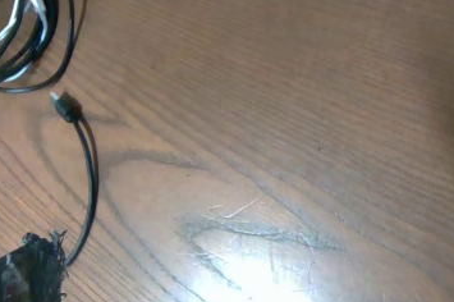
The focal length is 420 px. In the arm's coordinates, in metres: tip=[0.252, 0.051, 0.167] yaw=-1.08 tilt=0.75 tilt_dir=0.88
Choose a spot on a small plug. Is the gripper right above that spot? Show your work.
Small plug: pixel (67, 106)
Where the gripper would land: (356, 248)
Error right in the picture ≈ -0.245 m
Error up in the picture ≈ 0.116 m
Picture right, in the arm's axes = (cos(yaw), sin(yaw)) = (cos(-1.08), sin(-1.08)) = (0.471, -0.882)
Picture up, in the arm's axes = (-sin(yaw), cos(yaw)) = (0.882, 0.471)
Move = error right * picture right + error up * picture up = -0.245 * (0.471, -0.882) + 0.116 * (0.882, 0.471) = (-0.013, 0.271) m
Target = tip + move = (0.252, 0.051) + (-0.013, 0.271) = (0.239, 0.322) m
Distance to move = sqrt((-0.013)^2 + 0.271^2) = 0.271 m
Lined up (within 0.02 m)? 0.271 >= 0.02, so no
